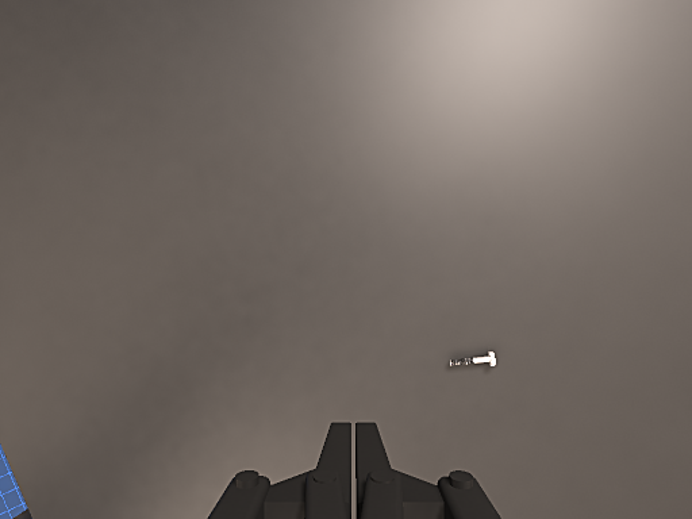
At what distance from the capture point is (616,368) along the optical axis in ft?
0.746

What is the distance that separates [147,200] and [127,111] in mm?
49

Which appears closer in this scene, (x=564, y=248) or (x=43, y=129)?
(x=564, y=248)

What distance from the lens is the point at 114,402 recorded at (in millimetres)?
245

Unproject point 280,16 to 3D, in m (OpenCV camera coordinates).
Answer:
(-0.034, -0.127, 0.242)

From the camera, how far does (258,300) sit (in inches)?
9.48

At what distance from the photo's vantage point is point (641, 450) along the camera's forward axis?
0.741 ft

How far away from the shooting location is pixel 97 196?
248mm

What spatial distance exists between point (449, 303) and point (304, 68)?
143 millimetres

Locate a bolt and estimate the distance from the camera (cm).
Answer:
(476,360), 22.7 cm

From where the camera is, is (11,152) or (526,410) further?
(11,152)

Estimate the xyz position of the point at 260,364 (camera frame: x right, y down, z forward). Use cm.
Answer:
(-4.5, 5.4, 24.0)

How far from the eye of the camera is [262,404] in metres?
0.240

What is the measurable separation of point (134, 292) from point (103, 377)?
4.8 cm

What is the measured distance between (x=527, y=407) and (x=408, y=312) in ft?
0.246

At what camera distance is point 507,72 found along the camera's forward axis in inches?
9.19

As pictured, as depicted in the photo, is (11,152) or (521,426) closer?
(521,426)

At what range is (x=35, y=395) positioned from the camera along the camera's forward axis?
24.9 centimetres
